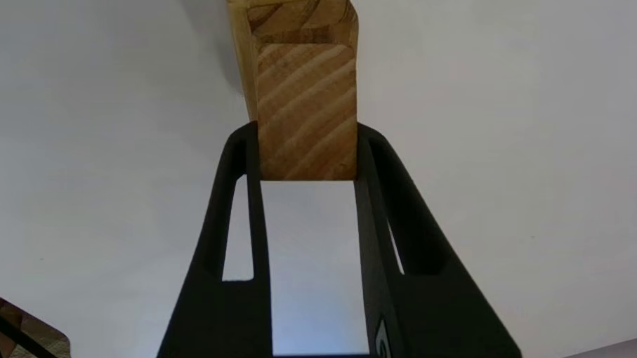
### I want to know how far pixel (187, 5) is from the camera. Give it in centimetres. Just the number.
15.0

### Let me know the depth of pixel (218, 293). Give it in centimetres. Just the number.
7.6

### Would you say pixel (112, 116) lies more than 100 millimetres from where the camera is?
Yes

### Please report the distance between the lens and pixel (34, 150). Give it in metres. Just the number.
0.179

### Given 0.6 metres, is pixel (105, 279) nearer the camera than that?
Yes

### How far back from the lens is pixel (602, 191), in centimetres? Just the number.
32.0

